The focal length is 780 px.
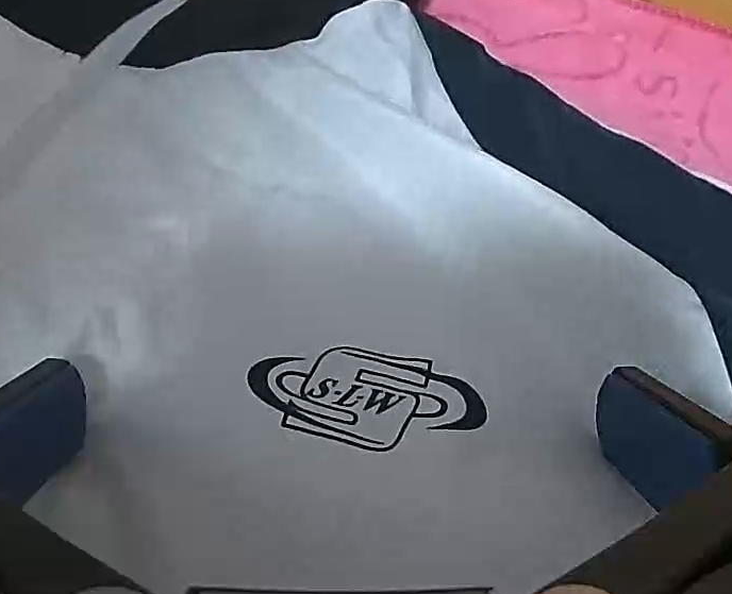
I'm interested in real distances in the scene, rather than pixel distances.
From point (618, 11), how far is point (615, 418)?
10.94 inches

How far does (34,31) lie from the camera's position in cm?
24.2

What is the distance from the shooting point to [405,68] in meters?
0.224

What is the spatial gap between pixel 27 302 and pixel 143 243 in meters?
0.029

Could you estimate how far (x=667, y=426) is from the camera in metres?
0.108

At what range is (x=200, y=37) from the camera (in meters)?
0.243

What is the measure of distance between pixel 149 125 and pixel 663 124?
0.612 feet

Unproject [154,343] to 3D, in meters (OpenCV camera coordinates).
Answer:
(-0.038, 0.009, 0.141)

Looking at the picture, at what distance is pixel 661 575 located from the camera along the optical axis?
0.065m

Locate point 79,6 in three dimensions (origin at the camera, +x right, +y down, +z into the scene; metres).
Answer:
(-0.103, -0.102, 0.260)

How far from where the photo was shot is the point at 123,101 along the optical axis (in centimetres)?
21.4

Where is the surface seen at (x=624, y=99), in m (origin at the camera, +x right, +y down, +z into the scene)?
(0.100, -0.074, 0.289)

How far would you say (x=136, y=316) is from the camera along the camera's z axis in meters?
0.145

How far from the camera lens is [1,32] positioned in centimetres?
23.6

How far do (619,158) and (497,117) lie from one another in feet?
0.120

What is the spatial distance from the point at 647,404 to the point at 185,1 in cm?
23.1

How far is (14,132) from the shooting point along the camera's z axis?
19.7 cm
